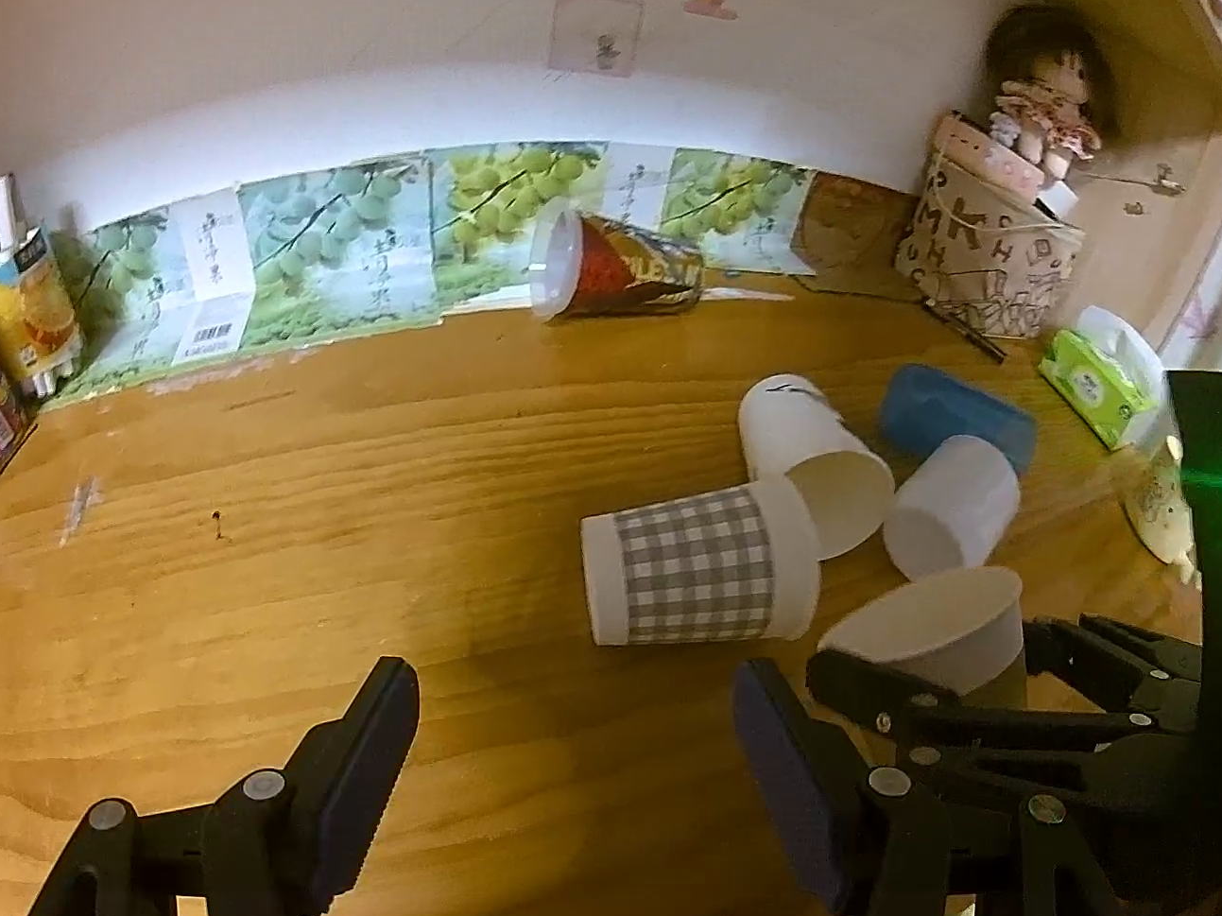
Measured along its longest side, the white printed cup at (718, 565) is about 0.086 metres.
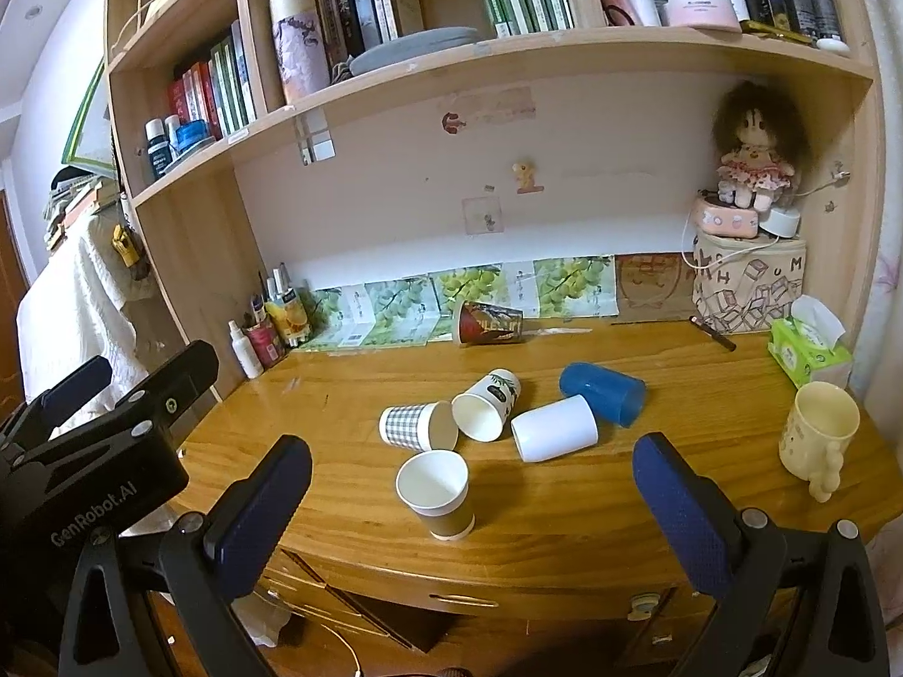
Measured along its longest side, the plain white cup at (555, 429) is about 0.092 metres.
